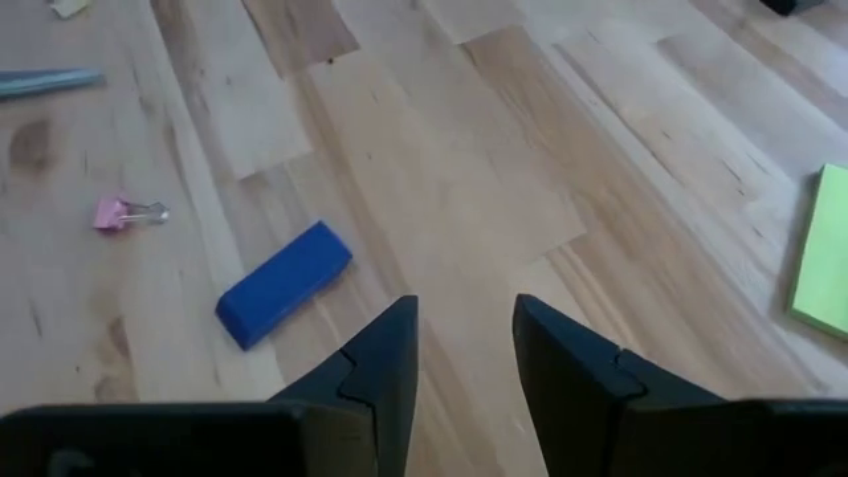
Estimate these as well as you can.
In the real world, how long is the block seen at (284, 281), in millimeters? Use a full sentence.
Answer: Based on the photo, the length of the block seen at (284, 281) is estimated at 50mm.
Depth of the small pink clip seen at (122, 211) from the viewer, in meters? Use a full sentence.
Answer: The small pink clip seen at (122, 211) sits 0.168m from the camera.
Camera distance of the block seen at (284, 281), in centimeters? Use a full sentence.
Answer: The z-distance from the camera to the block seen at (284, 281) is 15.3cm.
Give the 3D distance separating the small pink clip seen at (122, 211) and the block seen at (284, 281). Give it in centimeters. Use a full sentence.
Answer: The small pink clip seen at (122, 211) and the block seen at (284, 281) are 7.5cm apart.
